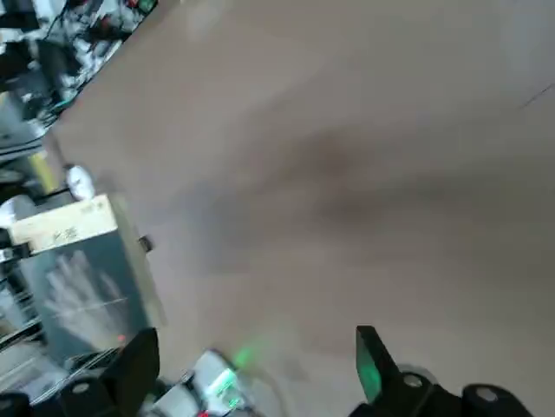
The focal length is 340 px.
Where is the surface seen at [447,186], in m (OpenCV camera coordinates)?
(0.247, -0.035, 0.490)

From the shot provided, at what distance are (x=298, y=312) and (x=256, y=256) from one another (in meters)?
0.166

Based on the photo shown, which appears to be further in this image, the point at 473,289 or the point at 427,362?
the point at 427,362

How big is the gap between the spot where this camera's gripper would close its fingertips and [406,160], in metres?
0.433

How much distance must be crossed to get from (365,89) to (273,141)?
0.209m

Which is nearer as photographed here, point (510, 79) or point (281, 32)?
point (510, 79)

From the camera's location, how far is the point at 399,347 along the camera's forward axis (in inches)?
25.58

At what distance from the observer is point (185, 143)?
0.824 metres

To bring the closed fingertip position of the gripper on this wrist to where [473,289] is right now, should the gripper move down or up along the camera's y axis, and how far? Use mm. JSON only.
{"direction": "down", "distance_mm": 70}

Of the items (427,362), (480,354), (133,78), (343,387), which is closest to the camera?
(480,354)

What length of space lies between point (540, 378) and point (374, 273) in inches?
11.17

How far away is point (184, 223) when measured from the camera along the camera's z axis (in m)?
0.958

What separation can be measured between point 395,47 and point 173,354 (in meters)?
1.359

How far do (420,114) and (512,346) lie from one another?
383 millimetres

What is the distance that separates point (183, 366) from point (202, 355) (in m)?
0.260

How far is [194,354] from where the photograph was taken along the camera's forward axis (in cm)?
123.9

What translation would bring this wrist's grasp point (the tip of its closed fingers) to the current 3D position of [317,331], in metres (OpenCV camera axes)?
(0.100, 0.227, 0.623)

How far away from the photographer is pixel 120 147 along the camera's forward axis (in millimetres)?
1019

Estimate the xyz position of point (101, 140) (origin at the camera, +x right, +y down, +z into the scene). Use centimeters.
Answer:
(-56.8, -22.4, 107.3)

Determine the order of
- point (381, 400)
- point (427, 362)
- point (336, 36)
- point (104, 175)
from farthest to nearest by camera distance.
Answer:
point (104, 175)
point (427, 362)
point (336, 36)
point (381, 400)

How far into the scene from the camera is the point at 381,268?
0.610 m

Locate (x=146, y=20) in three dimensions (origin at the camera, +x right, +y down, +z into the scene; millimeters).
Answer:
(-296, -426, 748)

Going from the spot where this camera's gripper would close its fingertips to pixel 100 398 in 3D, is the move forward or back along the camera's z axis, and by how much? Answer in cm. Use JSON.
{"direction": "back", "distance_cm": 6.4}

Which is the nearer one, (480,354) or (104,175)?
(480,354)

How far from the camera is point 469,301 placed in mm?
530

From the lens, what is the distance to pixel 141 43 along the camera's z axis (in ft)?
2.579

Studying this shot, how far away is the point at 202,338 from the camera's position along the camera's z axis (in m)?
1.152
